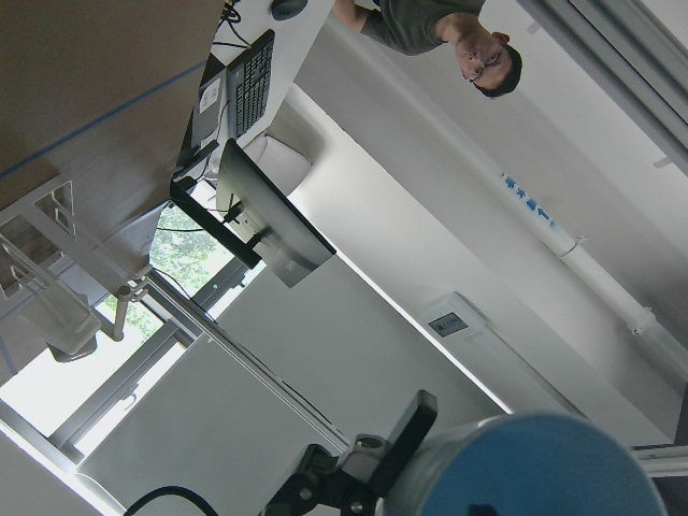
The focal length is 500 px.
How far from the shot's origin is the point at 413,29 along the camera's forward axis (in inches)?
71.12

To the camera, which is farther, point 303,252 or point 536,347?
point 536,347

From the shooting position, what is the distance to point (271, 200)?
1038 millimetres

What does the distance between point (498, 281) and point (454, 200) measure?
44.9 cm

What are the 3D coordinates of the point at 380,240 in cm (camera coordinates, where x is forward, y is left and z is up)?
(272.2, -19.3, 11.3)

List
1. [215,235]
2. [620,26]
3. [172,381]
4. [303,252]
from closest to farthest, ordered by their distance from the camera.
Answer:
[620,26]
[303,252]
[215,235]
[172,381]

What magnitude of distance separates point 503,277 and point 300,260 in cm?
153.3

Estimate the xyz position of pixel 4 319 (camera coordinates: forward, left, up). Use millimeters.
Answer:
(852, 581, -101)

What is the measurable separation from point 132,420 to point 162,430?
0.462 ft

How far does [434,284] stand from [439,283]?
0.102 feet

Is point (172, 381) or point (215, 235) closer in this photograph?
point (215, 235)

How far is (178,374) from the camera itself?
2.413m

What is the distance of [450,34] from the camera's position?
5.878ft

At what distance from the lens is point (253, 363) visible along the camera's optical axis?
1360 mm

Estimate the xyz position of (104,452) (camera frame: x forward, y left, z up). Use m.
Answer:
(2.190, 1.053, -0.840)

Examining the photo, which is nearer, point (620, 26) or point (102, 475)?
point (620, 26)

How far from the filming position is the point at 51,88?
50.0 cm

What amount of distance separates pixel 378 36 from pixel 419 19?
171mm

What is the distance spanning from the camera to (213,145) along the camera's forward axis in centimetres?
122.5

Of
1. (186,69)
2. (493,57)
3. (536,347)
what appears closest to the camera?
(186,69)

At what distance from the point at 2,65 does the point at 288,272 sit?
0.933 meters

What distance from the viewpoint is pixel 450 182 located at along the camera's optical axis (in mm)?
2479

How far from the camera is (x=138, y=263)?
1.286 metres
